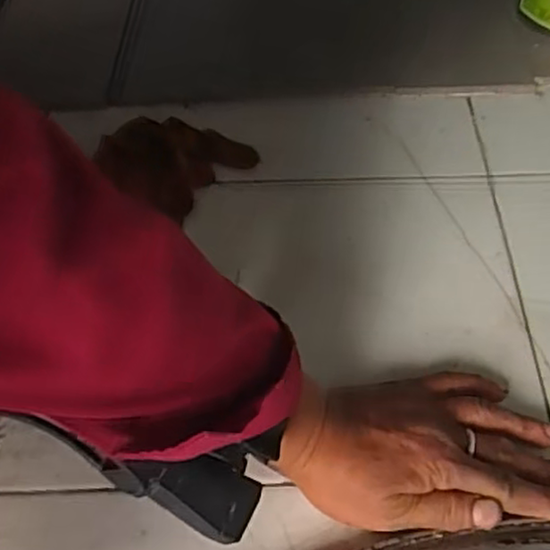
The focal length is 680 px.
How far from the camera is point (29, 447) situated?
1.429 ft

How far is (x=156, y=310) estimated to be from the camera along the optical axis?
28.7 cm

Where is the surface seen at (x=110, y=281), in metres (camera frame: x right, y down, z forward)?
(-0.064, 0.002, 0.270)

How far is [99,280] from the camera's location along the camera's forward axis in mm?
266

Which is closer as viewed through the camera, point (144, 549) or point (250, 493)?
point (250, 493)

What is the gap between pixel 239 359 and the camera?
0.327 m

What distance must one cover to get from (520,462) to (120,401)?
230 millimetres

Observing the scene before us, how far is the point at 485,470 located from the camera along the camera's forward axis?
375 millimetres

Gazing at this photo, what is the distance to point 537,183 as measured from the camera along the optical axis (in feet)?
1.788

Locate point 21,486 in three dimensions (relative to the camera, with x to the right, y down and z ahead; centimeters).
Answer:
(-14.9, 12.4, 42.3)

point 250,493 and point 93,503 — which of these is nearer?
point 250,493

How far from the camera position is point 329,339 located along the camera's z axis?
1.560ft

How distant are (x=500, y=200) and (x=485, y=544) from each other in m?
0.271

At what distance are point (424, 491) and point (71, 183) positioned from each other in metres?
0.242

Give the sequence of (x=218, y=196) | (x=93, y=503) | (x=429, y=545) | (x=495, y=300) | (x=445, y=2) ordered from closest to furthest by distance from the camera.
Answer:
(x=429, y=545) → (x=93, y=503) → (x=495, y=300) → (x=218, y=196) → (x=445, y=2)

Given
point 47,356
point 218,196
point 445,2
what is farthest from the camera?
point 445,2

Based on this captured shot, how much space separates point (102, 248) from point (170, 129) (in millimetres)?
327

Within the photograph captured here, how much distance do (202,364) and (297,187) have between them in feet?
0.891

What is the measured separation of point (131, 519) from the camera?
0.405 meters

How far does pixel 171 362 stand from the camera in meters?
0.302

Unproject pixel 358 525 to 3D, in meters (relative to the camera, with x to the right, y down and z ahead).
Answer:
(0.046, 0.136, 0.378)

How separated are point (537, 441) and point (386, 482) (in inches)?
4.24

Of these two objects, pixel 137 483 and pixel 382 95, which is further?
pixel 382 95
